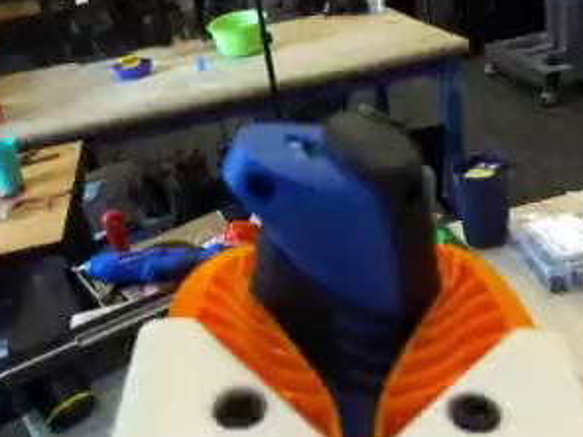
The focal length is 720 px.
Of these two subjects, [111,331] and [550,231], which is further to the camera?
[550,231]

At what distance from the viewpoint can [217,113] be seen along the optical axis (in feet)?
6.620

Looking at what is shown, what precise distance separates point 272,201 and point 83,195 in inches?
62.20

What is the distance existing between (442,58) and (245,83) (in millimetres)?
626

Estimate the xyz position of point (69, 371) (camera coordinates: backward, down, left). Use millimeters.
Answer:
(-285, 59, 85)

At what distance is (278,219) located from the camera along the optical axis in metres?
0.135

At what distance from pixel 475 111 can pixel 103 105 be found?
7.792 feet

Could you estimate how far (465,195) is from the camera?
860 millimetres

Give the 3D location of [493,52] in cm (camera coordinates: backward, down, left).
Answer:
(-426.3, -100.5, -121.6)

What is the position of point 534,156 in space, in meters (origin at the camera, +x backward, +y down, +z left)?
(-3.202, -0.282, -1.103)

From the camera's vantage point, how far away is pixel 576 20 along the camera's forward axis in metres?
3.902

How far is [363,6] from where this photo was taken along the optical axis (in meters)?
2.781

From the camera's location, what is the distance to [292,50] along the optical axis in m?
2.390

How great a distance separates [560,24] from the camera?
393.7 centimetres

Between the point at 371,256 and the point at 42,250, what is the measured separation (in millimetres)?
1322

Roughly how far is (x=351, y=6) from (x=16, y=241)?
1.805 metres

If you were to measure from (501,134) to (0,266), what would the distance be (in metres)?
2.705

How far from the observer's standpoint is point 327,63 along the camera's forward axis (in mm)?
2181

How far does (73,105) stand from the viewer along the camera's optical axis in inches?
82.69

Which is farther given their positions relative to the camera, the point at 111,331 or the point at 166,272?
the point at 166,272
